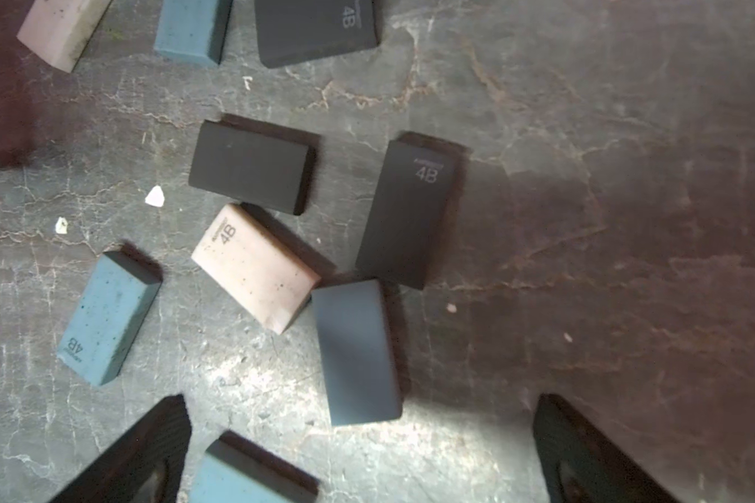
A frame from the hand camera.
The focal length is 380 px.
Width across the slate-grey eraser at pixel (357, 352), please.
2.5 cm
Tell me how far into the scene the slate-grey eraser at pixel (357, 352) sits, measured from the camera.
13.0 cm
